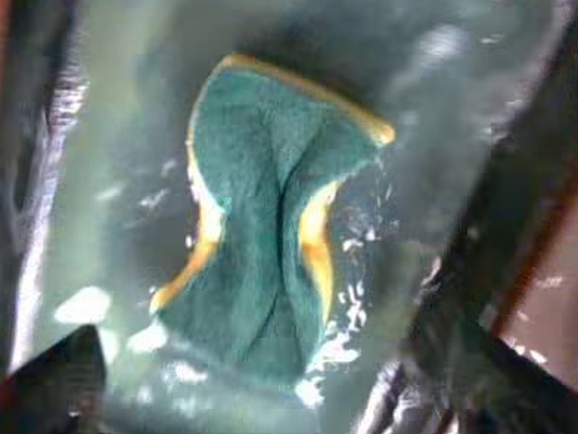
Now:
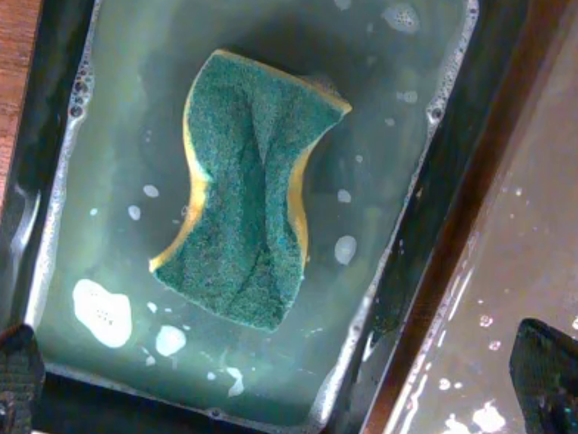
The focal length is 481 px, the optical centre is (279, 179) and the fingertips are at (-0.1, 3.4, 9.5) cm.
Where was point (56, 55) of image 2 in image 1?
[32, 59]
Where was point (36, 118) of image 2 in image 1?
[11, 133]
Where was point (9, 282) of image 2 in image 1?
out of view
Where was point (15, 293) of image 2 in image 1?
out of view
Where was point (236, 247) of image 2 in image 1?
[250, 293]
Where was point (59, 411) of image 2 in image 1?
out of view
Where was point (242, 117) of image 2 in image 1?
[257, 142]
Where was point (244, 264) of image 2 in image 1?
[258, 312]
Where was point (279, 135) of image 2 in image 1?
[301, 165]
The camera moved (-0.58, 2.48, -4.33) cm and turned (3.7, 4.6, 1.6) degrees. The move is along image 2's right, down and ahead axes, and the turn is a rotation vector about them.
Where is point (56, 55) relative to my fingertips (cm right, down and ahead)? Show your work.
In image 1: (32, 59)
Lens distortion: small
Without the rotation = (32, 59) rotated by (-3.7, -4.6, -1.6) degrees = (-18, 94)
Shift in x = -18 − 56 = -74 px
Pixels from centre = -18 − 279 = -297 px
Depth = (focal length × move right − pixels from centre × move ahead) / shift = (481 × (-0.58) − (-297) × (-4.33)) / (-74) = (-278.98 − 1286.01) / (-74) = -1564.99 / (-74) = 21.1 cm
Right of the camera = (x − centre x) × depth / focal length = (56 − 279) × 21.1 / 481 = -9.8 cm
Down from the camera = (y − centre y) × depth / focal length = (55 − 179) × 21.1 / 481 = -5.4 cm
From the fingertips = (right, down, depth) − fingertips = (-9.8, -5.4, 21.1) − (-0.1, 3.4, 9.5) = (-9.7, -8.8, 11.6) cm
Between the fingers? no
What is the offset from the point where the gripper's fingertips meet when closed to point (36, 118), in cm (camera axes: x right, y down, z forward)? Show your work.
In image 1: (11, 133)
Lens distortion: small
Without the rotation = (11, 133) rotated by (-3.7, -4.6, -1.6) degrees = (-42, 171)
Shift in x = -42 − 36 = -78 px
Pixels from centre = -42 − 279 = -321 px
Depth = (focal length × move right − pixels from centre × move ahead) / shift = (481 × (-0.58) − (-321) × (-4.33)) / (-78) = (-278.98 − 1389.93) / (-78) = -1668.91 / (-78) = 21.4 cm
Right of the camera = (x − centre x) × depth / focal length = (36 − 279) × 21.4 / 481 = -10.8 cm
Down from the camera = (y − centre y) × depth / focal length = (118 − 179) × 21.4 / 481 = -2.7 cm
From the fingertips = (right, down, depth) − fingertips = (-10.8, -2.7, 21.4) − (-0.1, 3.4, 9.5) = (-10.7, -6.1, 11.9) cm
Between the fingers? no
